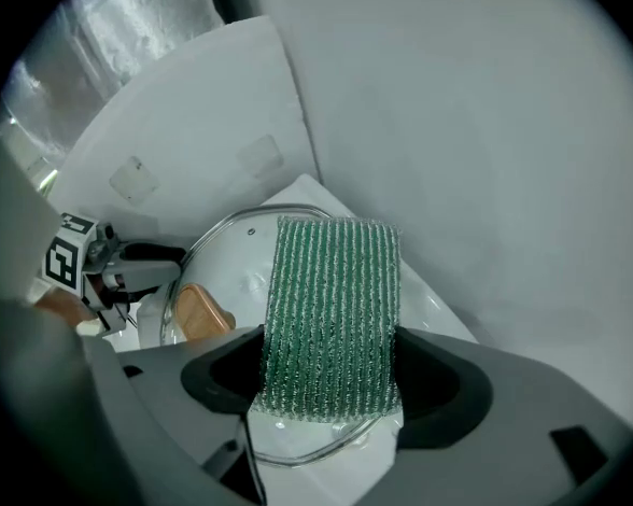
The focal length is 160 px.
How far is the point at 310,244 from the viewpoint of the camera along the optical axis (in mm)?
94

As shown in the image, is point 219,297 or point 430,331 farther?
point 219,297

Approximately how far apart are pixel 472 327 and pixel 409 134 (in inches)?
8.95

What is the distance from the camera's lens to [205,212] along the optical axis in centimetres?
24.0

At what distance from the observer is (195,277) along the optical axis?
0.698 ft

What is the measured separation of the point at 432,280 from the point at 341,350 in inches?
6.90

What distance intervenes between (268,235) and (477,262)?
23.3cm

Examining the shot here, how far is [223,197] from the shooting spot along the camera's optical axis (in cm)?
24.1

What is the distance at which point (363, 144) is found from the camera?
152 millimetres

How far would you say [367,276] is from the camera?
0.269ft

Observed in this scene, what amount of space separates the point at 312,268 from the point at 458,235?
0.429 ft

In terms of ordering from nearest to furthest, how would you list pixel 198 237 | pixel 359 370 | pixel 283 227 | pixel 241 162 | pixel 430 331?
pixel 359 370 → pixel 283 227 → pixel 430 331 → pixel 241 162 → pixel 198 237

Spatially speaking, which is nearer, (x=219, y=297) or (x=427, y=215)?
(x=427, y=215)

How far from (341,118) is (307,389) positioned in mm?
235

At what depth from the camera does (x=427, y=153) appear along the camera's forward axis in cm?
9.6

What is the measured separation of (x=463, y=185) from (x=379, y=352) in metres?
0.124

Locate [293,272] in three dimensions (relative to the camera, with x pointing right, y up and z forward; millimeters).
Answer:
(-13, -11, 88)

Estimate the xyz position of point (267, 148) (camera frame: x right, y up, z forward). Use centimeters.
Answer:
(-7.7, 16.0, 21.9)

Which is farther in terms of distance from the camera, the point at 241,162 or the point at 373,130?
the point at 241,162

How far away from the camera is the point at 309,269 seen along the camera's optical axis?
8.8 centimetres

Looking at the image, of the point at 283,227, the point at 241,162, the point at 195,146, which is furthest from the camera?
the point at 241,162

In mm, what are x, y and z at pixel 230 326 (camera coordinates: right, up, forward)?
(-59, -50, 100)

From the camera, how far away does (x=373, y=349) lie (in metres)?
0.069
